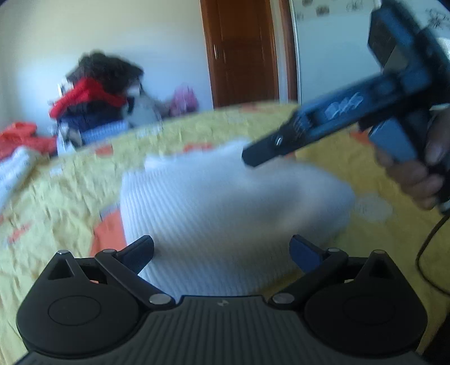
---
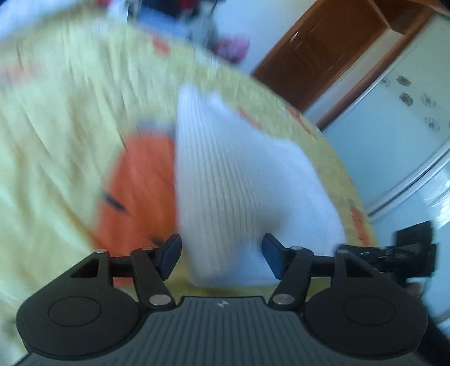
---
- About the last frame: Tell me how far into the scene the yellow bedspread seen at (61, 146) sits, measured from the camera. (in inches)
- 5.7 inches.
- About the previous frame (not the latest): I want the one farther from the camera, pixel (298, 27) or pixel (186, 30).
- Pixel (186, 30).
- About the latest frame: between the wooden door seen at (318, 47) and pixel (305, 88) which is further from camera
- Pixel (305, 88).
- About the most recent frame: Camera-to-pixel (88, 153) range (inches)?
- 6.3 inches.
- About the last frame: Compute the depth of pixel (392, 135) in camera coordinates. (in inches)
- 35.7 inches.
